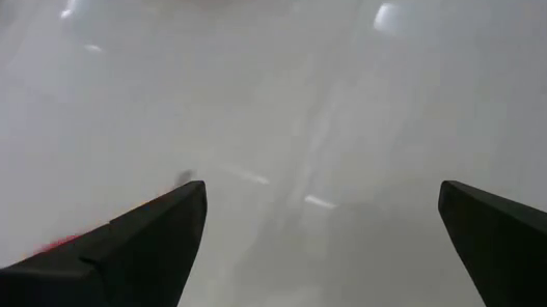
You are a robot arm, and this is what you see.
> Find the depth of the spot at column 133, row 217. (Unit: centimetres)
8.3 cm
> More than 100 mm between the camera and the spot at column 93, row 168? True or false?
True
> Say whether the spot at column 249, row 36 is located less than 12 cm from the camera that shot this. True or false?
False
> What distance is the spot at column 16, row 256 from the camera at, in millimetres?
217 mm
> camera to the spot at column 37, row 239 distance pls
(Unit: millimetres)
216 mm
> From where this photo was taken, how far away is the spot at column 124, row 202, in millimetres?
208 mm
